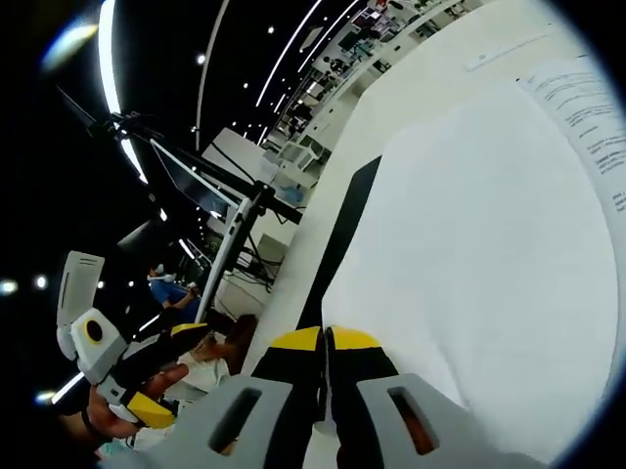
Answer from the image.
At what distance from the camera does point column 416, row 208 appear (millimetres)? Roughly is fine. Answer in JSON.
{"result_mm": 166}
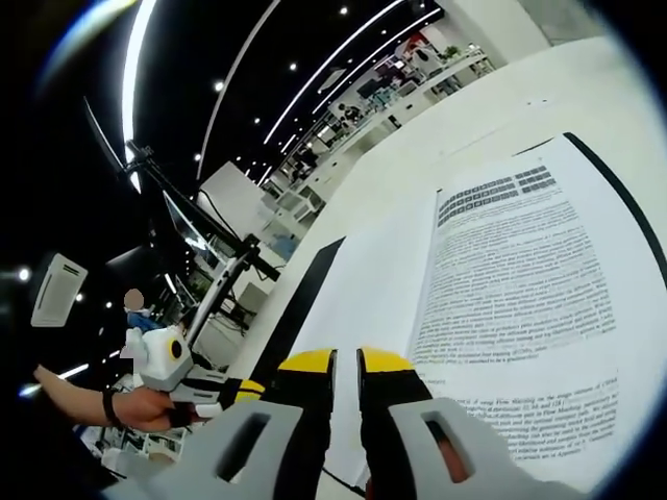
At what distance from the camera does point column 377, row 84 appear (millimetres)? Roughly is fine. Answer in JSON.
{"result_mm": 4098}
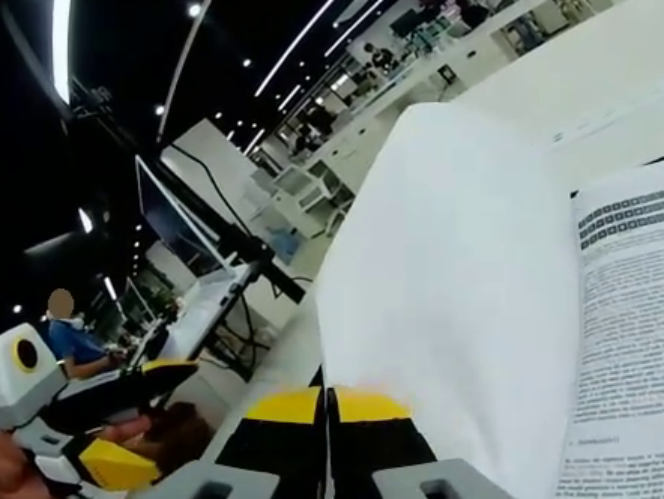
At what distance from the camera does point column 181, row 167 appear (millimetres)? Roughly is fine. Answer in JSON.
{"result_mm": 4161}
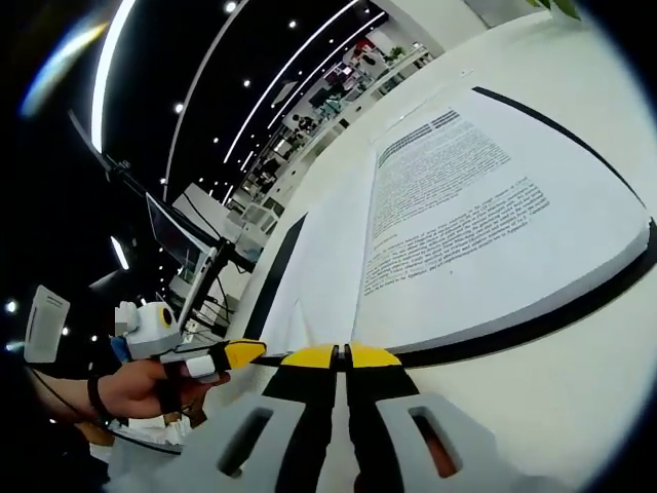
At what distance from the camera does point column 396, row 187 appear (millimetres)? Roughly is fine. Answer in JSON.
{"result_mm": 203}
